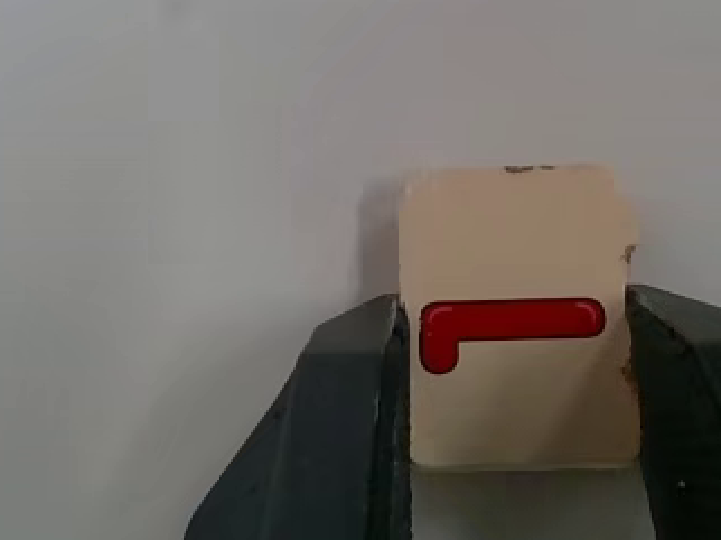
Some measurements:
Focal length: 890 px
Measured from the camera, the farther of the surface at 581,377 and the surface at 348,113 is the surface at 348,113.
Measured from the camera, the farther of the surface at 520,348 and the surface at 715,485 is the surface at 520,348.
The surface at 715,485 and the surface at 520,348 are 2.9 cm apart.
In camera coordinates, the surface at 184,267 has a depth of 11.3 cm.
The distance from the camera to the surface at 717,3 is 11.5 cm.
